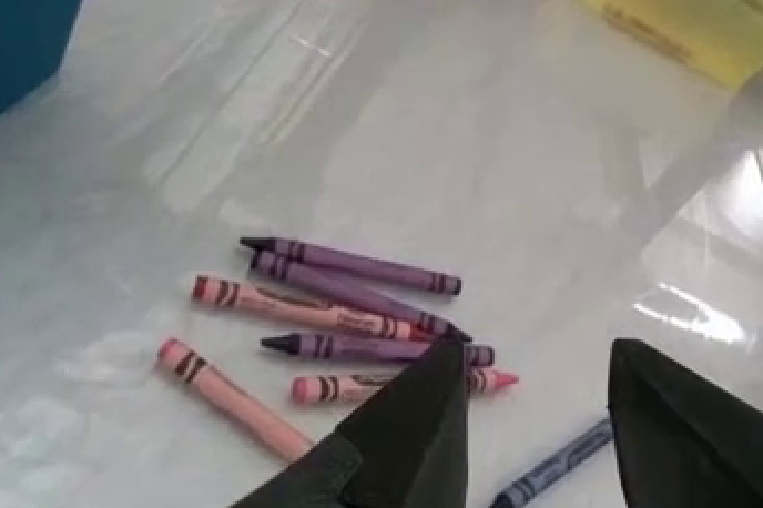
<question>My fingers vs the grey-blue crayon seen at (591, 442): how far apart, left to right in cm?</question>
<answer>Right by 3.7 centimetres</answer>
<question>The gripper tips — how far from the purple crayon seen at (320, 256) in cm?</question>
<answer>~18.4 centimetres</answer>
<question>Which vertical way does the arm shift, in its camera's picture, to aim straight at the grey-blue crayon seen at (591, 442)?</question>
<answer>Down</answer>
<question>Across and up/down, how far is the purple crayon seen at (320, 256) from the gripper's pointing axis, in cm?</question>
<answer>Left by 7.0 centimetres and down by 4.1 centimetres</answer>
